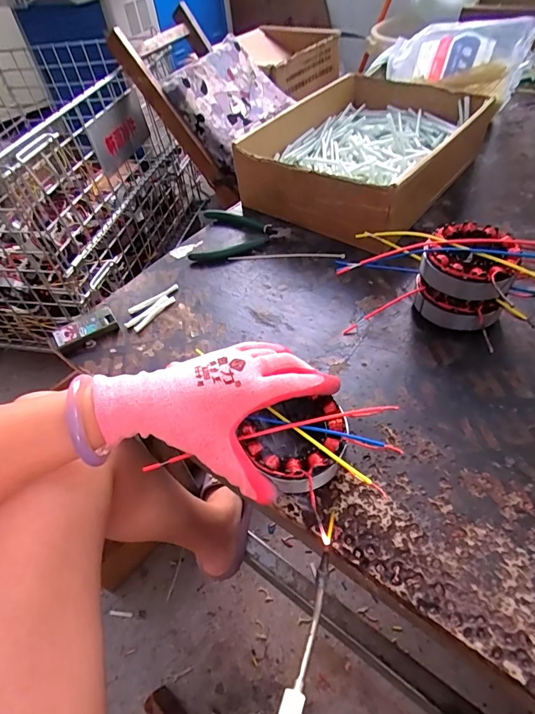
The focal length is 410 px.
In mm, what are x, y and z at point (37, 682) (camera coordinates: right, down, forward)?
(-171, 242, 307)

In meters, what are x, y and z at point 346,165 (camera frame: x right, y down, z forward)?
(0.111, -0.268, 0.578)

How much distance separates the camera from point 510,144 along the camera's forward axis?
681mm

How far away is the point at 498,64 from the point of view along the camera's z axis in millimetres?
642

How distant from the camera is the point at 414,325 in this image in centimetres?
43.7

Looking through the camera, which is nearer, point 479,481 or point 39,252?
point 479,481

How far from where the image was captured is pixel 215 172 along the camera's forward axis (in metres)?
1.209

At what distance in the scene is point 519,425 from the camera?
352 millimetres

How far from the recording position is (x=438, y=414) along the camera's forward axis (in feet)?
1.202

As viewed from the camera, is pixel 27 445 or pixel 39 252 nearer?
pixel 27 445

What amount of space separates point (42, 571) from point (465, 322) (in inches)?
16.82

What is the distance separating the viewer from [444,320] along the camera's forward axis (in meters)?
0.416

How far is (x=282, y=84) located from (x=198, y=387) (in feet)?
4.609

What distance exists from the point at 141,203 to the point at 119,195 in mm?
100

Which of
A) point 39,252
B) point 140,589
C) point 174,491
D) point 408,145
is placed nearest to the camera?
point 174,491

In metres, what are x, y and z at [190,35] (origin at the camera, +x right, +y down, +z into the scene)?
(-0.215, -0.895, 1.147)

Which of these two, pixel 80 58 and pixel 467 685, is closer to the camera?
pixel 467 685

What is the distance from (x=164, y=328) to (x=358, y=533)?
0.294 metres

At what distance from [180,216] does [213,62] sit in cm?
46.3

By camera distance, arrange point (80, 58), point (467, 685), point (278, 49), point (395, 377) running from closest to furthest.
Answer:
point (395, 377) < point (467, 685) < point (80, 58) < point (278, 49)

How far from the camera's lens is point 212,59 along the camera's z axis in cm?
107.7

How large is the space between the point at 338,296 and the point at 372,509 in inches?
9.55

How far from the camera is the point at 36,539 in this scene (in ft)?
1.037
